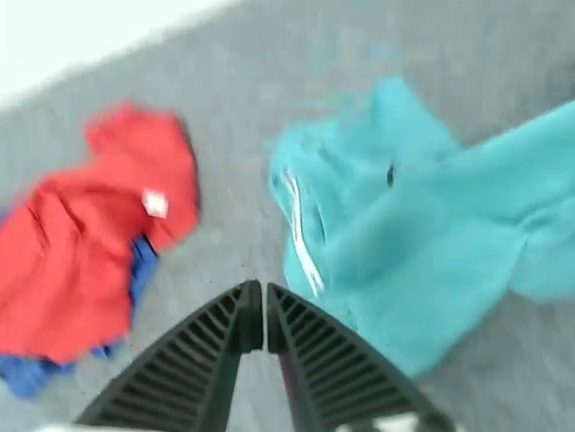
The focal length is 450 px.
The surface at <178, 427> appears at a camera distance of 8.0 cm.
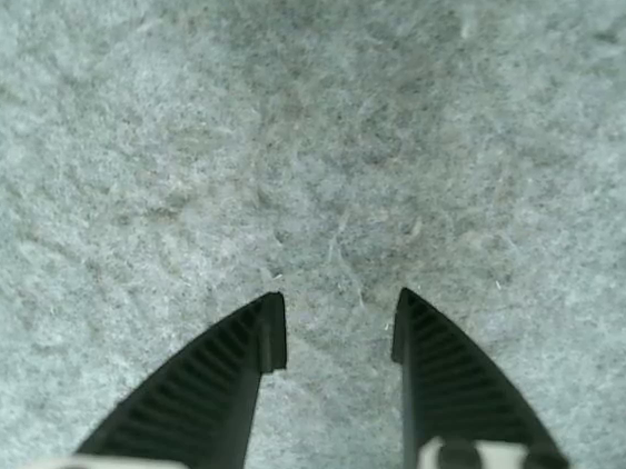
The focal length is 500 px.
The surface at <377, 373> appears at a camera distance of 21.4 cm.
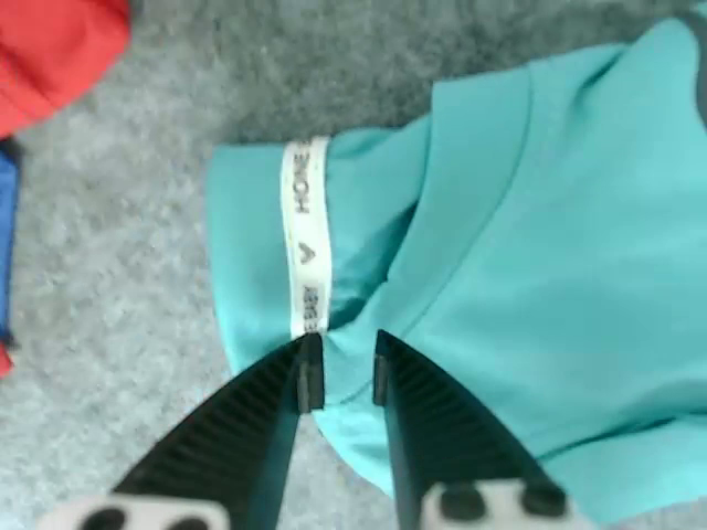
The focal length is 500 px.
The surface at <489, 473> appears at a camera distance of 8.3 cm.
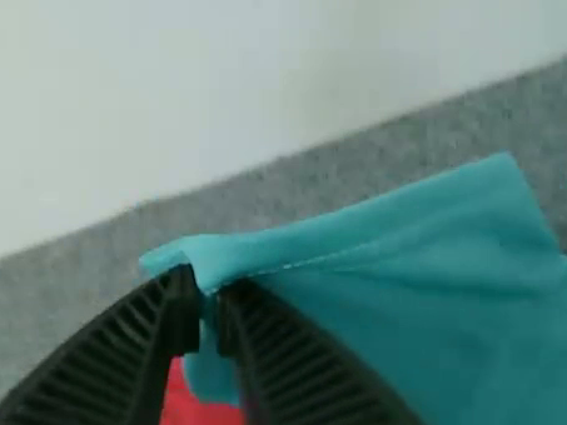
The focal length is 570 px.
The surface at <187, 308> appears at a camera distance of 11.9 cm.
